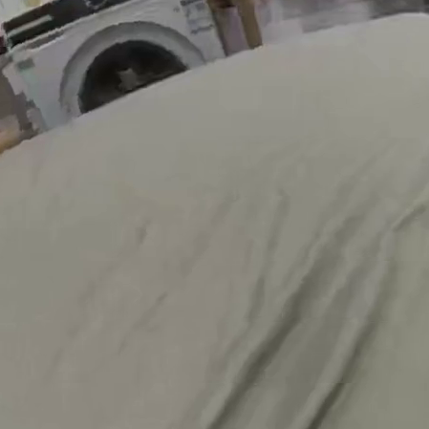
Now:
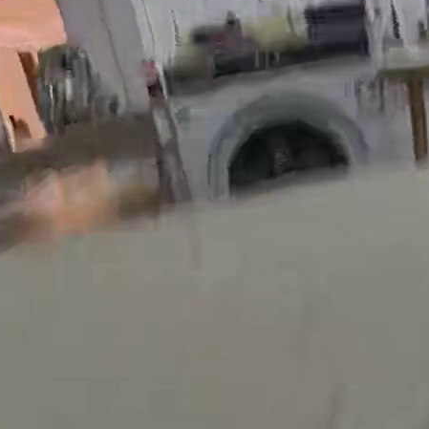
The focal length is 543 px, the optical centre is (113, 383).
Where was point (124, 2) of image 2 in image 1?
out of view
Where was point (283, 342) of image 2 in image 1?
[112, 195]
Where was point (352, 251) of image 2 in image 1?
[173, 125]
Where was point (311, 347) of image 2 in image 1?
[134, 191]
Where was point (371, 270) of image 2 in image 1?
[187, 133]
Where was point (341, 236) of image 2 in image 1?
[166, 118]
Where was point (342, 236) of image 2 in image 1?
[167, 118]
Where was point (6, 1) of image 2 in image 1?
out of view
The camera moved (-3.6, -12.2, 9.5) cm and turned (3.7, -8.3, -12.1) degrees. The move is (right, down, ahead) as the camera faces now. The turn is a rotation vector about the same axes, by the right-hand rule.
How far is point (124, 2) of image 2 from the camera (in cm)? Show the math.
In image 1: out of view, so can't triangulate
Depth by eye ≈ 521.1 cm
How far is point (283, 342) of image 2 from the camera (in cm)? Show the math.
In image 1: (112, 195)
Lens distortion: too large to triangulate
Depth by eye ≈ 49.8 cm
